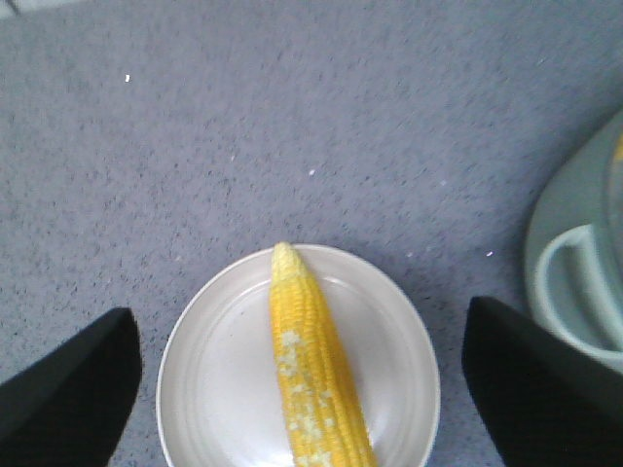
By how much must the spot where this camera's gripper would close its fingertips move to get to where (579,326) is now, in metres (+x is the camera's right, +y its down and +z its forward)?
(0.152, 0.032, 0.145)

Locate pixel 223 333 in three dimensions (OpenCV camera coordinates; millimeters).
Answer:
(-57, 91, 364)

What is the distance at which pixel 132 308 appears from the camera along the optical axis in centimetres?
38.9

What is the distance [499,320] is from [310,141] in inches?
13.62

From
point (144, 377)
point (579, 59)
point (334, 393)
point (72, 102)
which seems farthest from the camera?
point (72, 102)

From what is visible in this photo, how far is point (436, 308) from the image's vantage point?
0.37 meters

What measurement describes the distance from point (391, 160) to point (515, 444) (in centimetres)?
34.0

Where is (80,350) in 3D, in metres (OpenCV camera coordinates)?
(-0.042, 0.027, 0.094)

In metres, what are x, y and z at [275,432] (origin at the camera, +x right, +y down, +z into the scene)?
(-0.017, 0.153, 0.340)

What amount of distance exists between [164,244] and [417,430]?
0.24m

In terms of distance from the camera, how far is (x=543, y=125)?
420 millimetres

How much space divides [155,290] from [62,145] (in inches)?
6.95

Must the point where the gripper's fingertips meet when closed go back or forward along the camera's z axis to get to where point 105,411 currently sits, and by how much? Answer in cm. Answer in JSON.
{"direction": "back", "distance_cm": 2.1}

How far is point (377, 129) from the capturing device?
0.44 meters

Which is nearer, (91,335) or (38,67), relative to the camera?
(91,335)

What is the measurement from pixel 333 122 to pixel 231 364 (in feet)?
0.75

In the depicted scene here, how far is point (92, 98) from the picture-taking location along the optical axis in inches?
18.71

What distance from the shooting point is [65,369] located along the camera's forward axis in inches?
3.45

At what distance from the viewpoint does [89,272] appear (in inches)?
15.95

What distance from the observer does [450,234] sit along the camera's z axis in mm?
391

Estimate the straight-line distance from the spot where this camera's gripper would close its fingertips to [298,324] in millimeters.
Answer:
207

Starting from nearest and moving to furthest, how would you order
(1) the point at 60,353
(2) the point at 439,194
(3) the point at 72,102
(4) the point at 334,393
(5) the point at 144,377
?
(1) the point at 60,353, (4) the point at 334,393, (5) the point at 144,377, (2) the point at 439,194, (3) the point at 72,102

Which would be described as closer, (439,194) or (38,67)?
(439,194)

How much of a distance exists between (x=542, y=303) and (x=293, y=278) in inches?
6.17

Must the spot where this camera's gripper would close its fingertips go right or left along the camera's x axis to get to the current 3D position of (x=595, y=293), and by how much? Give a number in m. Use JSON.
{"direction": "right", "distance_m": 0.153}

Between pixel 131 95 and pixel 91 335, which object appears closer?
pixel 91 335

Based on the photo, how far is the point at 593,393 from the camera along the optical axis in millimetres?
76
